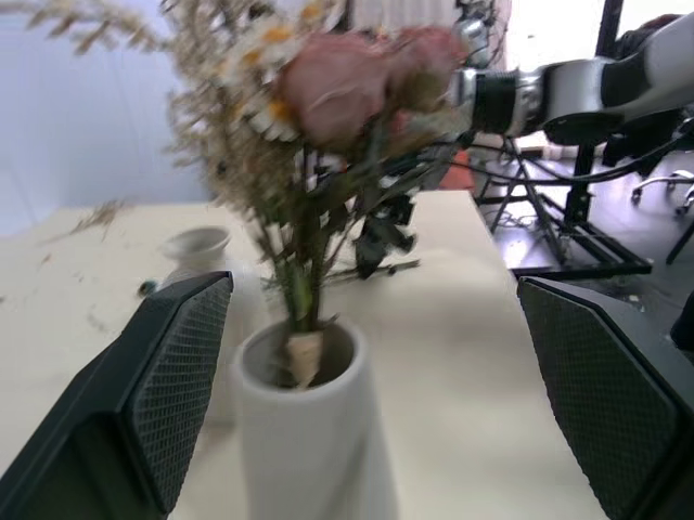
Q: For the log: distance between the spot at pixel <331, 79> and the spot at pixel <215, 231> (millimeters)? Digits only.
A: 180
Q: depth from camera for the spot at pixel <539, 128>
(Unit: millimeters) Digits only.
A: 420
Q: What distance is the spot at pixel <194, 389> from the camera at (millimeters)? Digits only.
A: 78
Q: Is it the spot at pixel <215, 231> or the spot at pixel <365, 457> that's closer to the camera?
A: spot at pixel <365, 457>
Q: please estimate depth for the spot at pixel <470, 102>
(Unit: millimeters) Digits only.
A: 420
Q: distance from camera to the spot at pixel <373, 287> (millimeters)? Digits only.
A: 496
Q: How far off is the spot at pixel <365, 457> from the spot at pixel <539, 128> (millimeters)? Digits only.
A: 370
